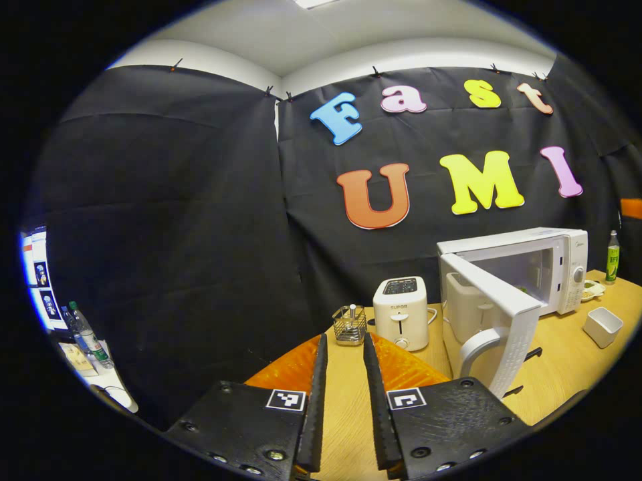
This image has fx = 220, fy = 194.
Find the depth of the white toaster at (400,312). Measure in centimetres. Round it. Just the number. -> 39
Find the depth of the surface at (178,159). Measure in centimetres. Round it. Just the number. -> 58
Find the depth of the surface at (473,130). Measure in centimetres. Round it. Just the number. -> 64
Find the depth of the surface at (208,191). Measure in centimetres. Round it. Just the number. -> 68
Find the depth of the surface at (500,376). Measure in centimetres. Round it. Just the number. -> 10
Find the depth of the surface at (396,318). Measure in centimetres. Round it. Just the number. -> 38
